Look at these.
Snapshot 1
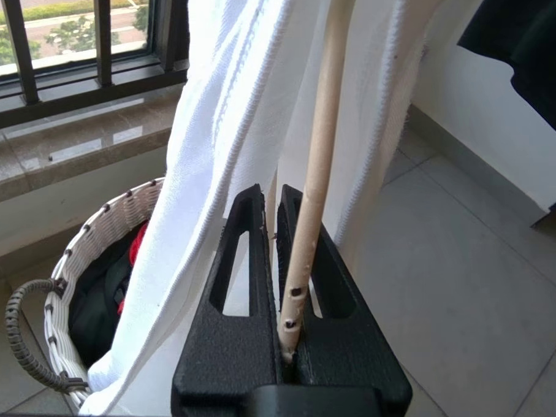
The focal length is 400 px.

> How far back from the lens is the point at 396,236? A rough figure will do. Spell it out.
one hundred fifteen centimetres
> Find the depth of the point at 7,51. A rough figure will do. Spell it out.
sixty centimetres
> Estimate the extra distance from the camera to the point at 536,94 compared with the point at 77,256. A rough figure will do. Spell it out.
eighteen centimetres
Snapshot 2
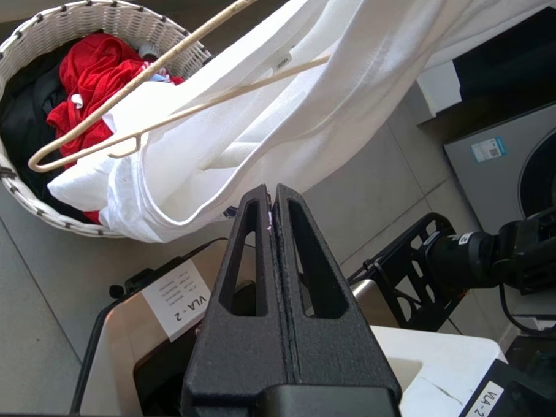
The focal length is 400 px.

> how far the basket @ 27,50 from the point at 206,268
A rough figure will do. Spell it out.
forty-four centimetres
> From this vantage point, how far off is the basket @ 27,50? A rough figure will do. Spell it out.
fifty-five centimetres
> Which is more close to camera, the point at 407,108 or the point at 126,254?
the point at 126,254
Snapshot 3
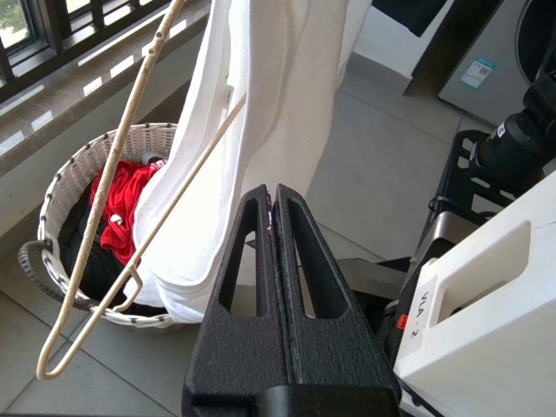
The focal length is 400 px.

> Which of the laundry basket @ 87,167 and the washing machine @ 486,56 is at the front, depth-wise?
the laundry basket
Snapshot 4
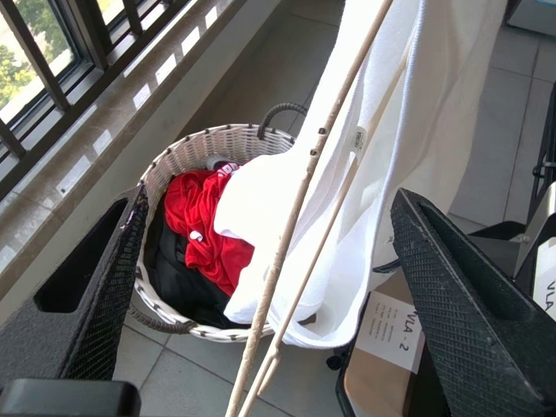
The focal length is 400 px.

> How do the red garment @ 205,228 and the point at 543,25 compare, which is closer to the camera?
the red garment @ 205,228
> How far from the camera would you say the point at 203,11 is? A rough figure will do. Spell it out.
one hundred two centimetres
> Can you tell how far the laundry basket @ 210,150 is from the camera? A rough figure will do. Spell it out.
seventy-six centimetres
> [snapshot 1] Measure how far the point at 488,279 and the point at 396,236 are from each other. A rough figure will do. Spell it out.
twenty-seven centimetres
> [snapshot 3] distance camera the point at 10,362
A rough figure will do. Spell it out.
seventy-four centimetres
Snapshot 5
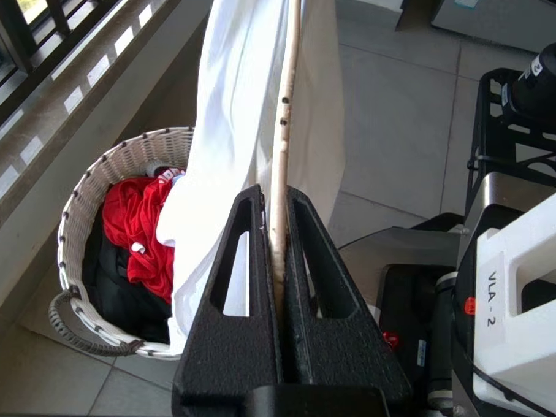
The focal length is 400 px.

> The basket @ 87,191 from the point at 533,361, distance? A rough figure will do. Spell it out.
sixty-two centimetres
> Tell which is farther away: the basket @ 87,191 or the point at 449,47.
the point at 449,47
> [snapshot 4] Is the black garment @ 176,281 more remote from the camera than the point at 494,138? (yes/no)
no
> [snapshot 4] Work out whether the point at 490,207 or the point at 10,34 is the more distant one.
the point at 490,207
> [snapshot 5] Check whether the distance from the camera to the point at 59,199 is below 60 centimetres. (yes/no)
no
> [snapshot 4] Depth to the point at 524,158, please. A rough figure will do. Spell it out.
one hundred fifteen centimetres
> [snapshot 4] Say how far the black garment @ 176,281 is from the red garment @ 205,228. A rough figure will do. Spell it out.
ten centimetres
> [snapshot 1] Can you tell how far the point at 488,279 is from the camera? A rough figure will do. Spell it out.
one hundred fifteen centimetres
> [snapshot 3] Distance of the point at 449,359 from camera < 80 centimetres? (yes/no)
yes
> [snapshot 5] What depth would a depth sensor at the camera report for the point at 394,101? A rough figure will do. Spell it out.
one hundred twenty-eight centimetres
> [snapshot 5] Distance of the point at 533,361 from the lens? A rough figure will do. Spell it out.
thirty-six centimetres
